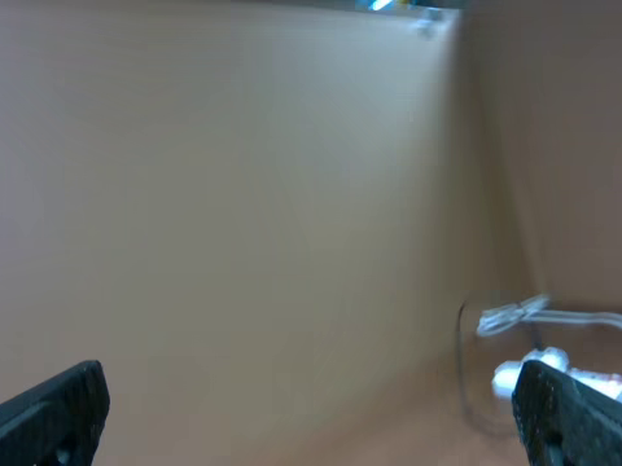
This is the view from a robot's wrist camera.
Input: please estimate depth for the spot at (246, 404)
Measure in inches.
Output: ~26.5 in.
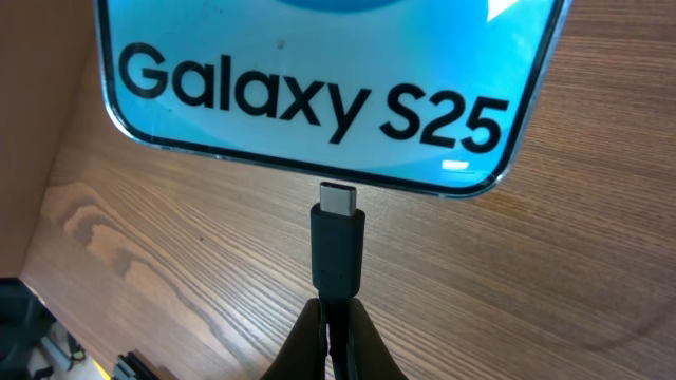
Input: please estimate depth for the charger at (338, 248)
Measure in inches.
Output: ~3.4 in.
